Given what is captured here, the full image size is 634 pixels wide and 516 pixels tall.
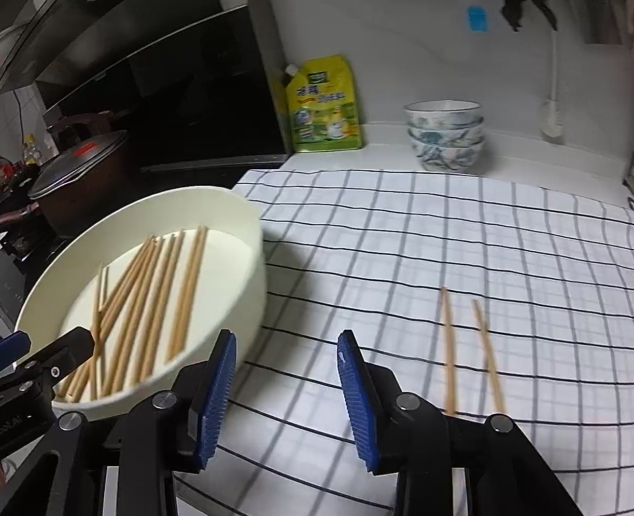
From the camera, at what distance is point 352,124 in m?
0.54

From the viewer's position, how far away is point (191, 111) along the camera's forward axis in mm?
565

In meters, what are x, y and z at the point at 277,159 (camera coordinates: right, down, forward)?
(-0.071, -0.184, 0.573)

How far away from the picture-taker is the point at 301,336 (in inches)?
10.79

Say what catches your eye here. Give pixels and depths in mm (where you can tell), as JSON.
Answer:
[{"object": "checked cloth", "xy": [517, 246], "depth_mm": 312}, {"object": "basin", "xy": [251, 246]}]

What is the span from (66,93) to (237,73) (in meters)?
0.62

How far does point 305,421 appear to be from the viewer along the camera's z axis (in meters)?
0.21

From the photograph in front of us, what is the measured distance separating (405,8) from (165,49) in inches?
17.58

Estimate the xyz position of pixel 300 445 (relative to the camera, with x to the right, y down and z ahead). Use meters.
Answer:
(-0.009, 0.132, 0.198)

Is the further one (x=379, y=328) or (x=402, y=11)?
(x=402, y=11)

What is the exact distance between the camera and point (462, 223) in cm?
35.4

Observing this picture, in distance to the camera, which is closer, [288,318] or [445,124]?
[288,318]

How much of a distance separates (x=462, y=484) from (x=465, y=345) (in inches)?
4.52

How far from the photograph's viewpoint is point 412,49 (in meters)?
0.43

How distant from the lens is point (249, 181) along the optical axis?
1.610 ft

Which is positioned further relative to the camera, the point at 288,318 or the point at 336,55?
the point at 336,55

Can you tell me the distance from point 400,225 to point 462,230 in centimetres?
7.5

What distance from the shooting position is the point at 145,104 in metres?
0.58
